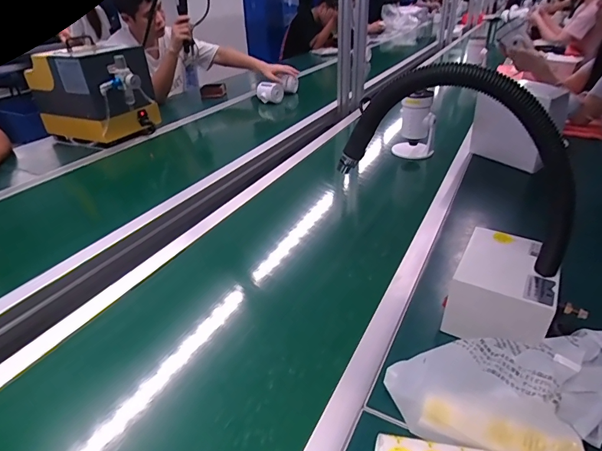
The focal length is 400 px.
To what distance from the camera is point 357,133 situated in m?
0.57

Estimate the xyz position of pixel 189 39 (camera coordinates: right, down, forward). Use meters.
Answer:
(-0.466, -0.774, 1.681)

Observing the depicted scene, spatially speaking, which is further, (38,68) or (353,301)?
(38,68)

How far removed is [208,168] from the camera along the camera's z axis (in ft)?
7.10

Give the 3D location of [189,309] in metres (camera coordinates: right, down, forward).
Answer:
(-0.447, 0.336, 1.606)

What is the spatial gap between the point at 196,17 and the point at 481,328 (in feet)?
5.19

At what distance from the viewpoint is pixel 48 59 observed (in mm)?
1248

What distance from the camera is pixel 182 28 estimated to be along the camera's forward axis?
1.65 meters

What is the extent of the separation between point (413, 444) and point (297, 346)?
0.750 ft

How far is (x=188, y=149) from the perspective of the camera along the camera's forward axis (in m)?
2.06

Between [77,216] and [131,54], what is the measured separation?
61.2 centimetres

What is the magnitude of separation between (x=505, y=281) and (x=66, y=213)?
1.44m

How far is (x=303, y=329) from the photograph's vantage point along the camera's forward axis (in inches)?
24.51

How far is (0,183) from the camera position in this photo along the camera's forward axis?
1199 mm

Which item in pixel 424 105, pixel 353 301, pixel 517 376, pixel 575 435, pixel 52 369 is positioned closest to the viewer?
pixel 575 435

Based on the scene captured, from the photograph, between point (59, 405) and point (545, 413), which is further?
point (59, 405)

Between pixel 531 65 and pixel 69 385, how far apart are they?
6.021 feet

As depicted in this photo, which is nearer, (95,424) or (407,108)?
(407,108)

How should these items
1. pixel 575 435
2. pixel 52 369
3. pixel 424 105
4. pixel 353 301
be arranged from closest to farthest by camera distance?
pixel 575 435 < pixel 353 301 < pixel 424 105 < pixel 52 369

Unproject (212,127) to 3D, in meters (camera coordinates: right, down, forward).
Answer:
(-0.438, -0.485, 2.000)

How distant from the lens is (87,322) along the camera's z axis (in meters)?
1.34

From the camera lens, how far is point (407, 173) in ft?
3.91

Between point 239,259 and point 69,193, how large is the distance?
70.5 centimetres
